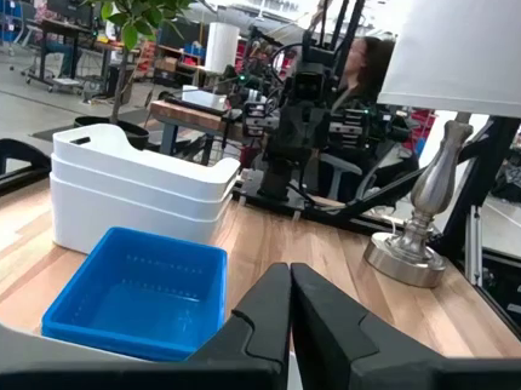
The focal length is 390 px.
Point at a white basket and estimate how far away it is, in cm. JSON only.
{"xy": [90, 211], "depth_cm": 44.8}
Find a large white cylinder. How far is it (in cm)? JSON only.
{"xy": [224, 33], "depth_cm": 216.0}
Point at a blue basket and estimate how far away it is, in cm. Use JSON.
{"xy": [138, 305], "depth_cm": 39.6}
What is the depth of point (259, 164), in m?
0.83
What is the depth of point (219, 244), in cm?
57.5
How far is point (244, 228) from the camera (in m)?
0.66
